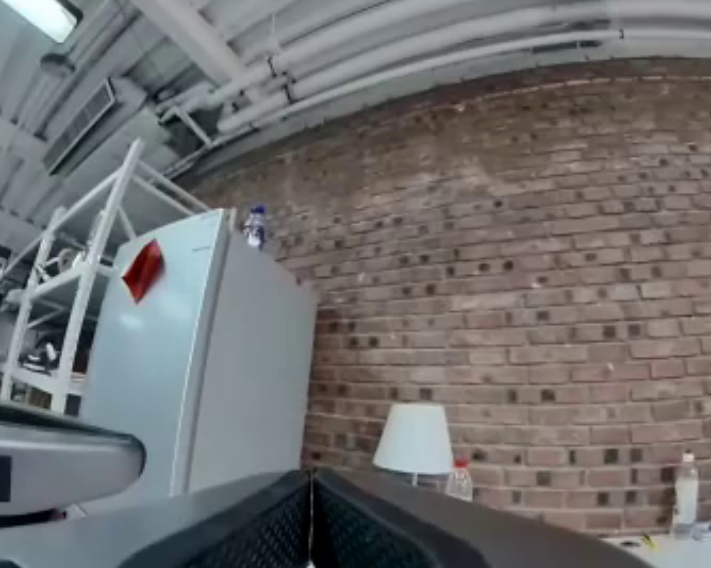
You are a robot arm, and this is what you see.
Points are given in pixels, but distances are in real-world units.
Measure how far the spot at pixel column 484, row 366 and the spot at pixel column 494, row 175 are from each other.

0.70m.

I want to know how far the spot at pixel column 588, row 196 is from the camera.

0.99m.

Distance of the spot at pixel column 186, row 47 from the lens?

1.32m.

